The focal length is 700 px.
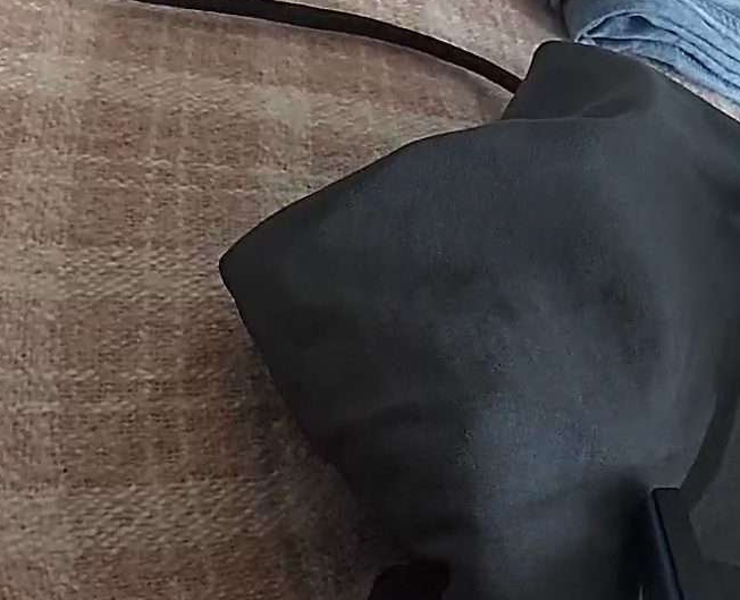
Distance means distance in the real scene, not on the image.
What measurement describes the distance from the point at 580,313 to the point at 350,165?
6.0cm

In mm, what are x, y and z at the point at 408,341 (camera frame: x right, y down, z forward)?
(5, 6, 96)

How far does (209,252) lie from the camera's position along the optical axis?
4.77 inches

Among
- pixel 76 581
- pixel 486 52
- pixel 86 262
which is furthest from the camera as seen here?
pixel 486 52

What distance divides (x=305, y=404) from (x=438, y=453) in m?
0.021

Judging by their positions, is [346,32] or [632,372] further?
[346,32]

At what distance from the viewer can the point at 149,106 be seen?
12.6cm

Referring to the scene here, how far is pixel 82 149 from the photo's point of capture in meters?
0.116

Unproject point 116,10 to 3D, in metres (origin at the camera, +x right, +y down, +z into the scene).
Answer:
(-0.056, -0.059, 0.131)

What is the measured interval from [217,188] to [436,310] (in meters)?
0.052

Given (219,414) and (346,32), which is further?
(346,32)

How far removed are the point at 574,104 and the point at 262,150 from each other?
66 mm

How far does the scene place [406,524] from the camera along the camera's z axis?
0.092 m

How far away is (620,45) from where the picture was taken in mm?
213

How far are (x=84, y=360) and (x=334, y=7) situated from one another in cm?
10.4

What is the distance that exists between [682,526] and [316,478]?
59 mm

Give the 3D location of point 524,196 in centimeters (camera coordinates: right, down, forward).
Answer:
(2.5, -1.7, 11.3)

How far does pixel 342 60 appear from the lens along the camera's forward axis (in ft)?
0.510

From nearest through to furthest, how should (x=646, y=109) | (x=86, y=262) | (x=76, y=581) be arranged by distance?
1. (x=76, y=581)
2. (x=86, y=262)
3. (x=646, y=109)

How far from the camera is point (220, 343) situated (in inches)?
4.54

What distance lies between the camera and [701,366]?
5.07 inches

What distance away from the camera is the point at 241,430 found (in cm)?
11.1

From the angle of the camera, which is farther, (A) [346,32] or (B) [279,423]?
(A) [346,32]
